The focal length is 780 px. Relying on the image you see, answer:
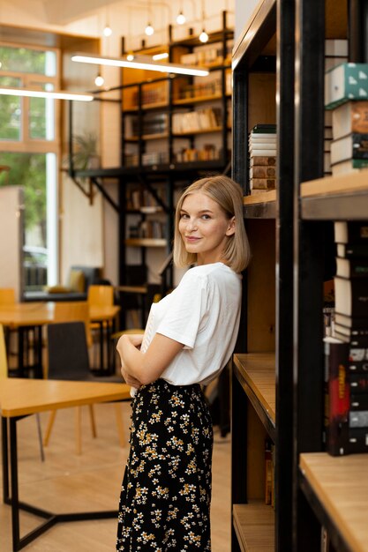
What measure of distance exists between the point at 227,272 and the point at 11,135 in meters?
10.4

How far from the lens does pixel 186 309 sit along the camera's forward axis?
7.45 feet

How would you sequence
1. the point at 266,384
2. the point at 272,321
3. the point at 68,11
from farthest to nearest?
the point at 68,11
the point at 272,321
the point at 266,384

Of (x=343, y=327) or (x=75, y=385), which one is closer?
(x=343, y=327)

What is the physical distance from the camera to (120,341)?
8.15 feet

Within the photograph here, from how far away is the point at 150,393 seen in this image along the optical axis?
246 cm

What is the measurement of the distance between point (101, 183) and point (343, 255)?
35.9 feet

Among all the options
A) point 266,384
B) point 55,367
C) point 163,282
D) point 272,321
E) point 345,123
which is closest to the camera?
point 345,123

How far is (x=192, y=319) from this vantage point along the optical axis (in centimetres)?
228

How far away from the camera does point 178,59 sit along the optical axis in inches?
450

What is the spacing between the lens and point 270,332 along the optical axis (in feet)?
8.73

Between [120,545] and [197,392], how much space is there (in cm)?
55

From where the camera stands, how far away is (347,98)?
1322 mm

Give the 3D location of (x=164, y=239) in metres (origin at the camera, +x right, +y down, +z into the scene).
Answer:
(-0.28, -0.54, 11.41)

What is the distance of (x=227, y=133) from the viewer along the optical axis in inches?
394

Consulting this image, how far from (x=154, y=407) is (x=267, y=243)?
0.66 meters

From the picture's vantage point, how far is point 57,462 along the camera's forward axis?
203 inches

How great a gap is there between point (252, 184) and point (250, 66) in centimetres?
47

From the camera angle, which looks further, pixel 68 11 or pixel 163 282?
pixel 68 11

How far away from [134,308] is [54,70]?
4125mm

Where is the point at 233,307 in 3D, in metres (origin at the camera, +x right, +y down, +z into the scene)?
(0.15, 0.10, 2.41)

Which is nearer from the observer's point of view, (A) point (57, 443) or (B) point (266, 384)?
(B) point (266, 384)

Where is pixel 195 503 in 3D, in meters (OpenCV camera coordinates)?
(0.04, 0.72, 2.48)
